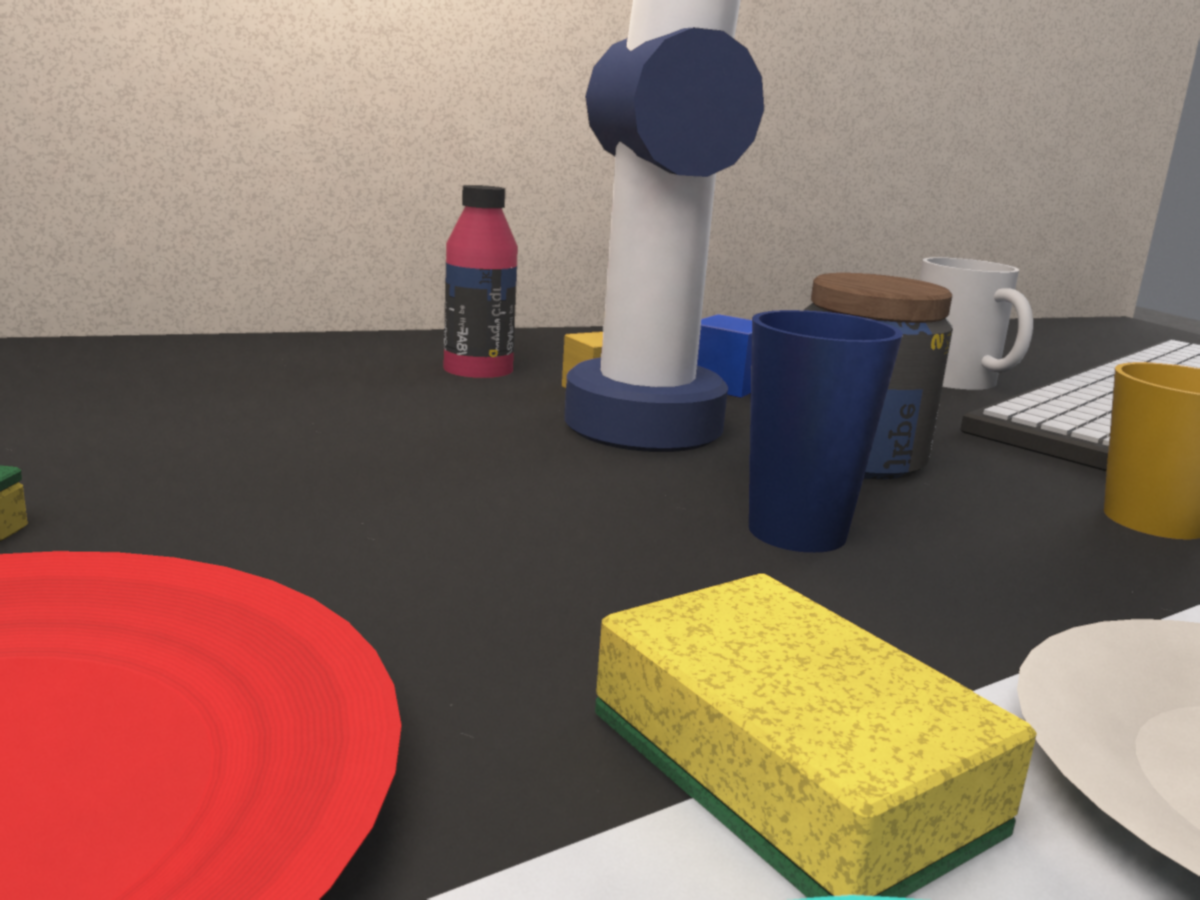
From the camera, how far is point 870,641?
31.8 cm

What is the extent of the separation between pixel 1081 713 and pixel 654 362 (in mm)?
322

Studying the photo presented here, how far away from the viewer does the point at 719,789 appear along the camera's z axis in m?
0.283

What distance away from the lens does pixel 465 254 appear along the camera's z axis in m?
0.700

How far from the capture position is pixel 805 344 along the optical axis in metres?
0.434

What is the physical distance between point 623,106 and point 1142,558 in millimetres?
348

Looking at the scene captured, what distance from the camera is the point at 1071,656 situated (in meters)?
0.361

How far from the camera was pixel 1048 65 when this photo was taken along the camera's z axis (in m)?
1.028

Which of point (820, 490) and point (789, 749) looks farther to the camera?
point (820, 490)

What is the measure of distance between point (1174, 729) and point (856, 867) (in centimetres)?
16.2

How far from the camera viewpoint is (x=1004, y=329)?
2.594 feet

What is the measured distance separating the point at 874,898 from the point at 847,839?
7.8cm

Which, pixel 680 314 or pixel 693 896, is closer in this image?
pixel 693 896

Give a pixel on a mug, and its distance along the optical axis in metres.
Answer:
(980, 319), 0.776 metres

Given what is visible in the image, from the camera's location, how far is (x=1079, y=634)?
37.3cm

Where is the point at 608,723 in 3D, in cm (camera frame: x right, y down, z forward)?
(0.3, 8.7, 32.6)

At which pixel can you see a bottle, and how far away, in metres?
(480,287), 0.706 metres

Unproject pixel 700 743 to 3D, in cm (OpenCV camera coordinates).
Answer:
(2.8, 8.3, 28.7)

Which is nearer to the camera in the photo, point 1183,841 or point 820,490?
point 1183,841
